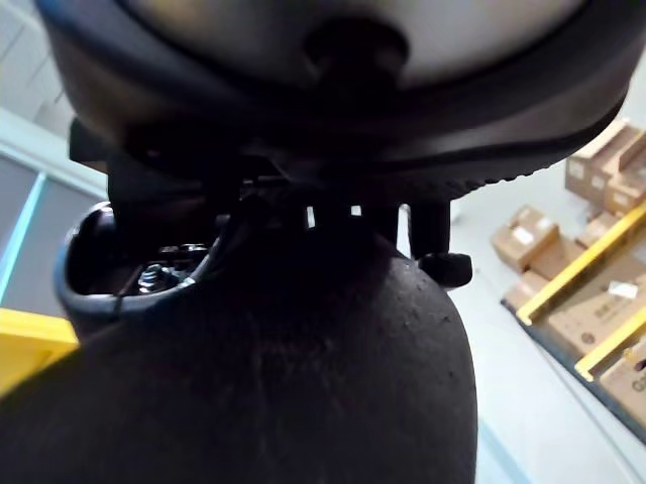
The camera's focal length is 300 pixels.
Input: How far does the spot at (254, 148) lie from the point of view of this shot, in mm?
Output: From the lens, the spot at (254, 148) is about 58 mm away.
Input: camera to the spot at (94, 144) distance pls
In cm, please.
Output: The depth of the spot at (94, 144) is 9.2 cm.
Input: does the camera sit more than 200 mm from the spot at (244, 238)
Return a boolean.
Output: false
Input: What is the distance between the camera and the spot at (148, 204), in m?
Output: The camera is separated from the spot at (148, 204) by 0.080 m.
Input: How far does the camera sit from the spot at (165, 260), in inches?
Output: The distance from the camera to the spot at (165, 260) is 3.5 in.
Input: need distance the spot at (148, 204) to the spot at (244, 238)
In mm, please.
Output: From the spot at (148, 204) to the spot at (244, 238) it is 28 mm.
